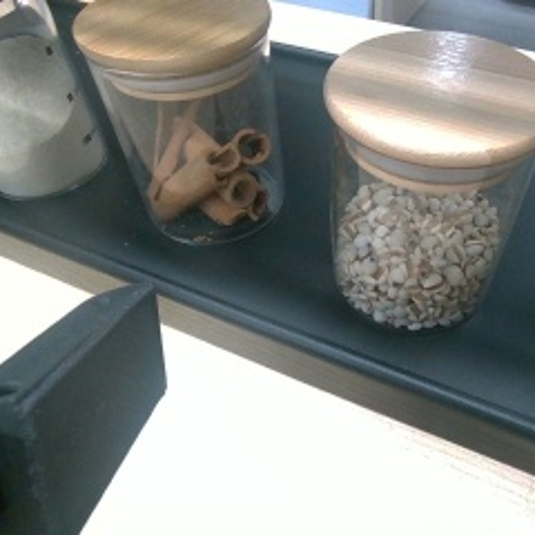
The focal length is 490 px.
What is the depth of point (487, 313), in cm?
18.6
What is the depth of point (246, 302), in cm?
18.7
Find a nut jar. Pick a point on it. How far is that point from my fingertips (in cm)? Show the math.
Where the fingertips would meet: at (381, 296), depth: about 11.2 cm
Nut jar: at (442, 103), depth: about 12.8 cm
Forward = object depth - fingertip depth = 12.8 - 11.2 = 1.6 cm
Right of the fingertips: about 1.8 cm
Down from the fingertips: about -5.0 cm
Distance = sqrt(forward^2 + right^2 + down^2) = sqrt(1.6^2 + 1.8^2 + (-5.0)^2) = 5.5 cm
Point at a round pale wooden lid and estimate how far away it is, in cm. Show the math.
Position in the image: (163, 39)
Opposite edges: (74, 37), (264, 37)
Size in the image = 264 - 74 = 190 px
Actual size: about 5.9 cm
Distance = focal length * actual size / size in the image = 490 * 5.9 / 190 = 15.2 cm
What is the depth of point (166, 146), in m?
0.169
